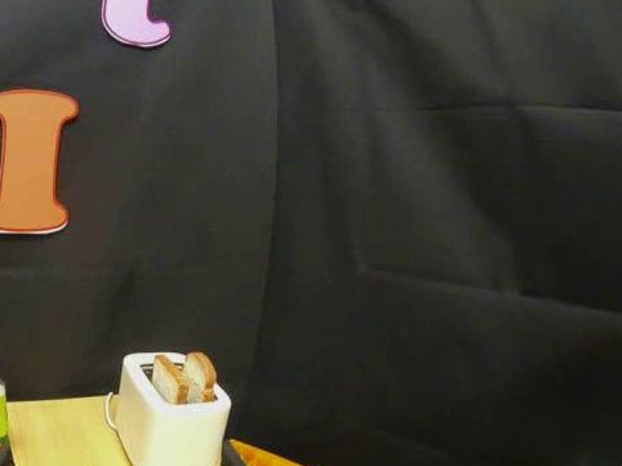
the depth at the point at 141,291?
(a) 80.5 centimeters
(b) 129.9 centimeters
(a)
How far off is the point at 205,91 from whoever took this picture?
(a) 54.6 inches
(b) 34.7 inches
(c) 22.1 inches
(b)
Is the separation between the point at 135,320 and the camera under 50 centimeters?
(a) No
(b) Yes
(a)
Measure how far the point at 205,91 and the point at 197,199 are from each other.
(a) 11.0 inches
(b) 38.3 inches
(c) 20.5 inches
(a)
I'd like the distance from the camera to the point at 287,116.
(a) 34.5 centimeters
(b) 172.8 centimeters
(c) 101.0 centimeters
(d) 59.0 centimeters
(c)
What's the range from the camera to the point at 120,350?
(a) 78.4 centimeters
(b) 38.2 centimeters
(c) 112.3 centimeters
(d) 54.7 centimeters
(a)
